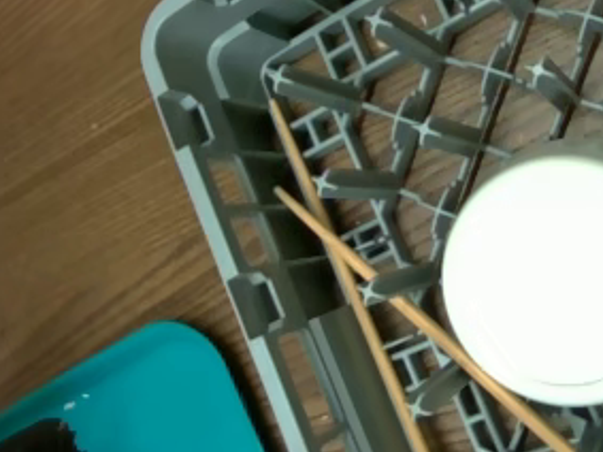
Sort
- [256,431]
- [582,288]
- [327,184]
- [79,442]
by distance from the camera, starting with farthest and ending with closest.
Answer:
[79,442] → [256,431] → [327,184] → [582,288]

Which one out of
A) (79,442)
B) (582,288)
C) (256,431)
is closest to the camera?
(582,288)

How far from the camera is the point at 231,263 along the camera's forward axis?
0.324 m

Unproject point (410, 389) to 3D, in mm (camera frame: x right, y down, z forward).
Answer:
(60, 89, 376)

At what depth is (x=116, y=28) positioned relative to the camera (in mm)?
493

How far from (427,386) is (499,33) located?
18.7cm

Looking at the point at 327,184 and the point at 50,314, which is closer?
the point at 327,184

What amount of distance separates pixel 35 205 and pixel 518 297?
1.278 feet

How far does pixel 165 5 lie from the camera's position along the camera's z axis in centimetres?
33.9

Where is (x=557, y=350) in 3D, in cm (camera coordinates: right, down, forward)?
(9.8, 4.8, 25.4)

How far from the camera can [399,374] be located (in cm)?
38.0

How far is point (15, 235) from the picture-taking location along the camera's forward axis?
543 millimetres

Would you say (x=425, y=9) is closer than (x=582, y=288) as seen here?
No

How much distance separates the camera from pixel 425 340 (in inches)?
14.49

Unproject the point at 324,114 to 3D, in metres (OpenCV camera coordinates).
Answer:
(0.015, -0.064, 0.396)

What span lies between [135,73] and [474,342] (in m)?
0.319

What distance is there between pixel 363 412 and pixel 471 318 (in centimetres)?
11.0

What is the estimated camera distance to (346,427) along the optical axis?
0.338 metres

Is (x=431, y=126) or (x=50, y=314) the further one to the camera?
(x=50, y=314)

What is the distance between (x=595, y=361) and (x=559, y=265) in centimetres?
3.8

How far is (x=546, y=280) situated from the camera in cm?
25.4

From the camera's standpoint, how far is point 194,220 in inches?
18.21

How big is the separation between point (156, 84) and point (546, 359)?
0.220 metres
